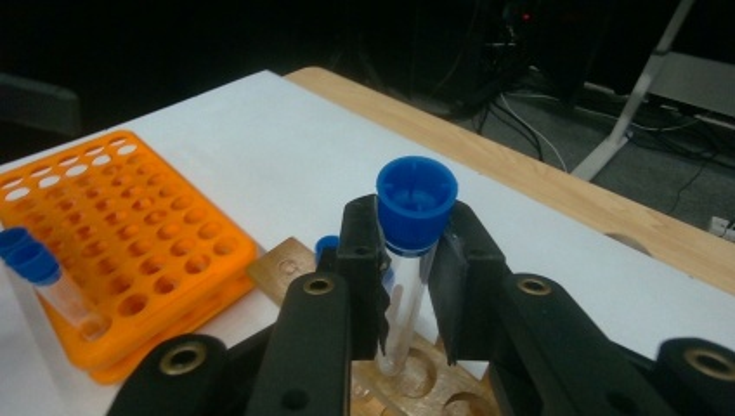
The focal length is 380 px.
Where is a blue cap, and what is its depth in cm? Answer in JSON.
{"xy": [416, 182], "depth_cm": 8.0}
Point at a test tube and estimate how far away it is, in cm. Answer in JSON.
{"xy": [32, 260], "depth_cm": 17.8}
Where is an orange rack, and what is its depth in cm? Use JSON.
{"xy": [155, 253], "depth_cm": 26.8}
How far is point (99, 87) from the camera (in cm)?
91.4
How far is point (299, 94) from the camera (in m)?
0.553
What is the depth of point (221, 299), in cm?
27.1
